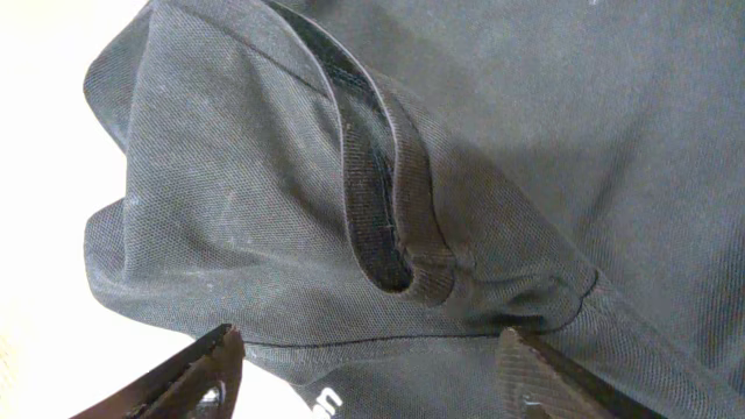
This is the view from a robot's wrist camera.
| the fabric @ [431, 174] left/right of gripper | Right |
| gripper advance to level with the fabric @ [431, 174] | 4 cm |
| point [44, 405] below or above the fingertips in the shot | Below |
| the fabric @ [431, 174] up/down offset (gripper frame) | 3 cm up |
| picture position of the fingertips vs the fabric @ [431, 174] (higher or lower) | Lower |
